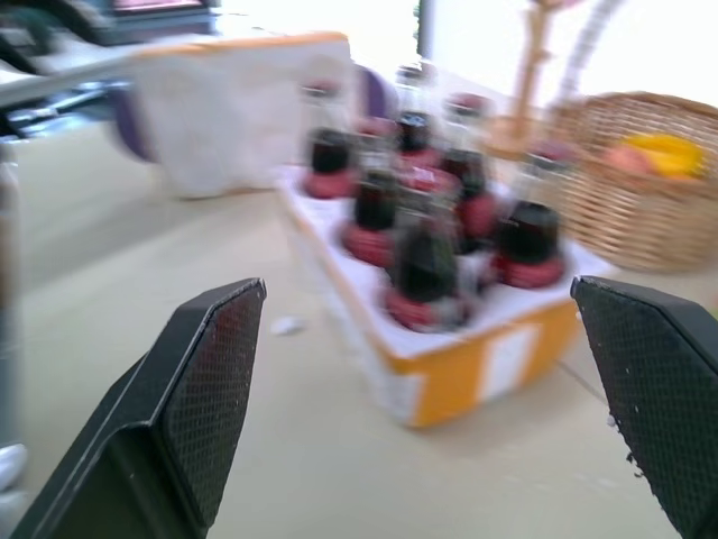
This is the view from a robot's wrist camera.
(1) Tell me how far into the scene the surface at (651, 403) sits, measured from the camera.
A) 14.1 cm
B) 7.4 cm
Solution: B) 7.4 cm
(2) Tell me how far into the scene the surface at (377, 220) sits, measured from the camera.
A) 30.2 cm
B) 16.0 cm
C) 57.0 cm
D) 107.7 cm
Solution: A) 30.2 cm
(3) Tell me how far into the scene the surface at (186, 326) sits, measured from the camera.
A) 30.3 cm
B) 62.6 cm
C) 7.1 cm
D) 14.7 cm
Solution: C) 7.1 cm
